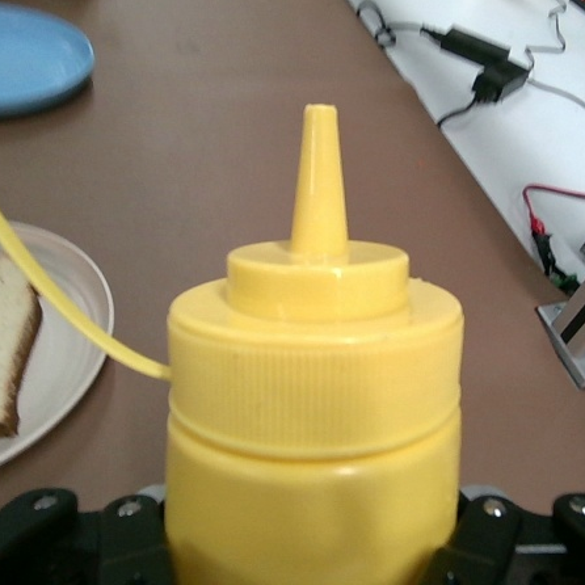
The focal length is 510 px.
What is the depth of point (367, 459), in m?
0.08
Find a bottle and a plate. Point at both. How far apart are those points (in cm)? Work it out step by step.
Bottle: pixel (311, 474), depth ≈ 8.0 cm
Plate: pixel (64, 365), depth ≈ 31.8 cm
Difference across the image ≈ 18.5 cm
Depth difference = 31.8 - 8.0 = 23.8 cm
Total distance = sqrt(difference across the image^2 + depth difference^2) = sqrt(18.5^2 + 23.8^2) = 30.1 cm
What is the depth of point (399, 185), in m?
0.54
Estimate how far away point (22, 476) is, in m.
0.28
